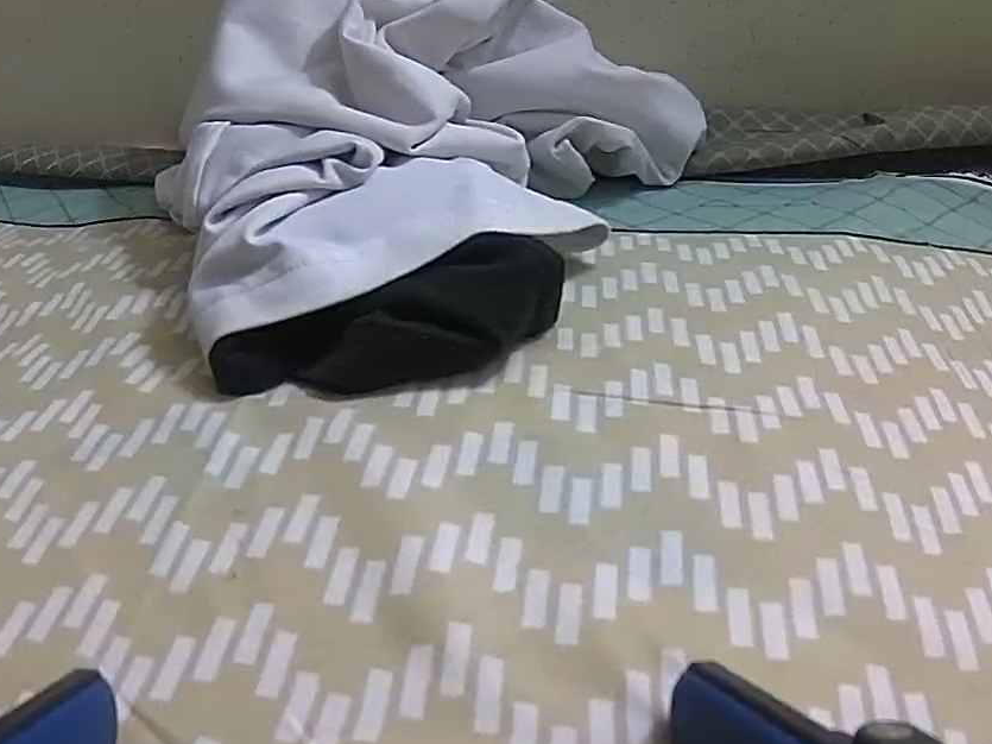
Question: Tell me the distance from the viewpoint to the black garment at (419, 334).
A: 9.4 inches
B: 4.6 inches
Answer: A

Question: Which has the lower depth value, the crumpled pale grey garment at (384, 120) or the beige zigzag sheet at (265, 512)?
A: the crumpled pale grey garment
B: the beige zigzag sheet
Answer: B

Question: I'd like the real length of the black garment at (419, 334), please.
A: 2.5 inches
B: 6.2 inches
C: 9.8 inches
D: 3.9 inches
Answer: D

